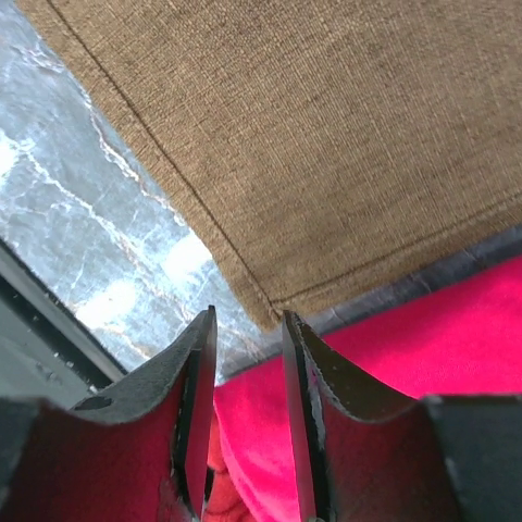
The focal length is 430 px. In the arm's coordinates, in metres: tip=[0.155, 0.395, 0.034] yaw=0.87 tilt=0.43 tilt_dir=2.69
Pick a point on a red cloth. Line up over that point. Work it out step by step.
Red cloth: at (519, 328)
Going straight down, the gripper lands at: (255, 291)
Gap right in the image ≈ 0.088 m
Gap up in the image ≈ 0.005 m (as if seen from straight overhead; perspective puts the point's pixel below the landing spot)
Image right, in the arm's axes = (cos(yaw), sin(yaw)) = (cos(0.87), sin(0.87)) = (0.645, 0.764)
Image up, in the arm's axes = (-sin(yaw), cos(yaw)) = (-0.764, 0.645)
Move = gap right * image right + gap up * image up = 0.088 * (0.645, 0.764) + 0.005 * (-0.764, 0.645) = (0.053, 0.070) m
Target = tip + move = (0.155, 0.395) + (0.053, 0.070) = (0.208, 0.465) m
Distance to move = sqrt(0.053^2 + 0.070^2) = 0.088 m
Lined up before the move (within 0.02 m)? 0.088 >= 0.02, so no
